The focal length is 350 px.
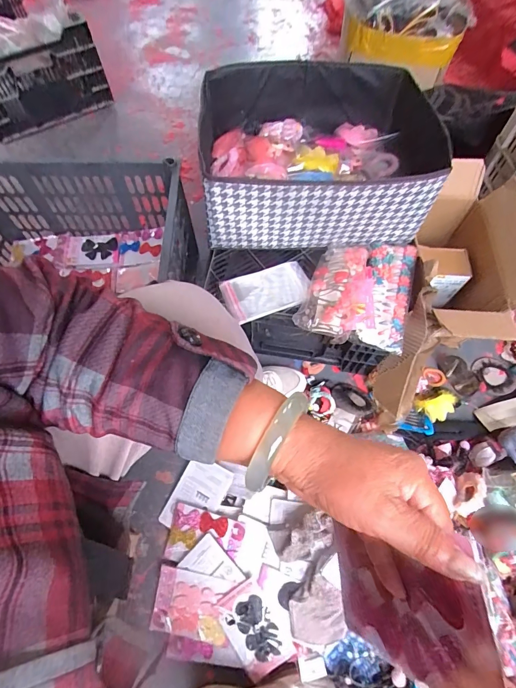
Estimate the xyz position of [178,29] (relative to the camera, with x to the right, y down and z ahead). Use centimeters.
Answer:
(-31.8, -126.3, 142.1)

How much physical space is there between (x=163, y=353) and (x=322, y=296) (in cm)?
44.3

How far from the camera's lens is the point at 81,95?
1.295m

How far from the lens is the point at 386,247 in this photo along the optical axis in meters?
0.695

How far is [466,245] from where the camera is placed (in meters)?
0.806

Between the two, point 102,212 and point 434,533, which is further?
point 102,212

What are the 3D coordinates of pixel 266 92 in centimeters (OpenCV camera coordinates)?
(1.7, -51.7, 72.7)

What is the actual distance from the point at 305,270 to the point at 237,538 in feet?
1.750

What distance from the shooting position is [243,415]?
0.228m

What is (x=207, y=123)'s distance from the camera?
0.760m

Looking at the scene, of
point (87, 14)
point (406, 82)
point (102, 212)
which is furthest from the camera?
point (87, 14)

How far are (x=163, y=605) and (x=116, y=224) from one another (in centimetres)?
81.7

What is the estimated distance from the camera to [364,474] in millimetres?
201

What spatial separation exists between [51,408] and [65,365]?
0.040m

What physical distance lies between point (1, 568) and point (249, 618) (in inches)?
21.61

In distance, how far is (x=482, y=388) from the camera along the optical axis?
79.0 cm

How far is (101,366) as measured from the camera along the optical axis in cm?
24.1

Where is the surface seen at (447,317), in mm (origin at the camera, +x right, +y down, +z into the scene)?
(350, -50, 652)

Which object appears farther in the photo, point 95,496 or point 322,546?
point 322,546

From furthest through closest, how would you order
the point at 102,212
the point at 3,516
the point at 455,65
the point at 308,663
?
the point at 455,65, the point at 102,212, the point at 308,663, the point at 3,516

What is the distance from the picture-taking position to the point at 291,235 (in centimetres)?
66.8

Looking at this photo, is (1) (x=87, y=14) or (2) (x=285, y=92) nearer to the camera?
(2) (x=285, y=92)

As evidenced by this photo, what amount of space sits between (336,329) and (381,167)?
374 mm
